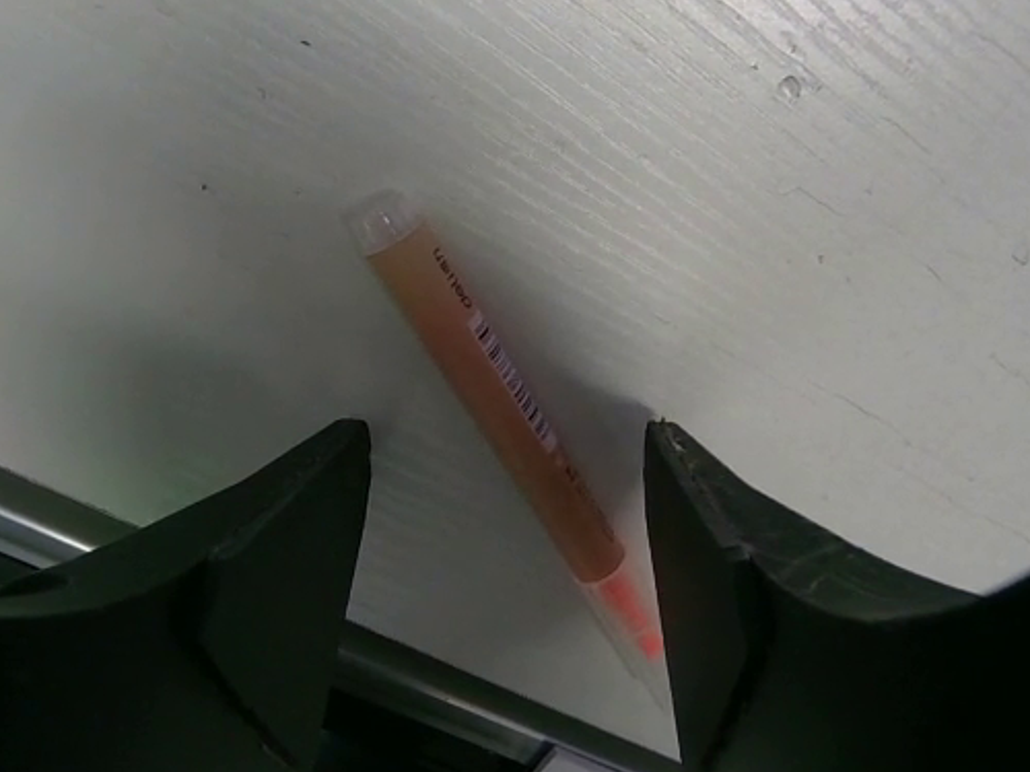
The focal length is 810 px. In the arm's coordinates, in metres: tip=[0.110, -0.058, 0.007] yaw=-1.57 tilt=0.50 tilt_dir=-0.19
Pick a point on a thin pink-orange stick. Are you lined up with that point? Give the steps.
Thin pink-orange stick: at (487, 390)
Where the gripper would land: (503, 436)
Offset right in the image ≈ -0.003 m
Offset up in the image ≈ 0.013 m
Image right, in the arm's axes = (cos(yaw), sin(yaw)) = (cos(-1.57), sin(-1.57)) = (0.001, -1.000)
Image up, in the arm's axes = (-sin(yaw), cos(yaw)) = (1.000, 0.001)
Move = offset right × image right + offset up × image up = -0.003 × (0.001, -1.000) + 0.013 × (1.000, 0.001) = (0.013, 0.003) m
New position = tip + move = (0.110, -0.058) + (0.013, 0.003) = (0.123, -0.055) m
Length of the move = √(0.013² + 0.003²) = 0.013 m
Lined up (within 0.02 m)? 0.013 < 0.02, so yes
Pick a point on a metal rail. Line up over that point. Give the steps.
Metal rail: at (13, 493)
Where the gripper would land: (503, 436)
Offset right in the image ≈ -0.093 m
Offset up in the image ≈ -0.011 m
Image right, in the arm's axes = (cos(yaw), sin(yaw)) = (cos(-1.57), sin(-1.57)) = (0.001, -1.000)
Image up, in the arm's axes = (-sin(yaw), cos(yaw)) = (1.000, 0.001)
Move = offset right × image right + offset up × image up = -0.093 × (0.001, -1.000) + (-0.011) × (1.000, 0.001) = (-0.011, 0.093) m
New position = tip + move = (0.110, -0.058) + (-0.011, 0.093) = (0.099, 0.035) m
Length of the move = √((-0.011)² + 0.093²) = 0.094 m
Lined up already (within 0.02 m)? 0.094 ≥ 0.02, so no
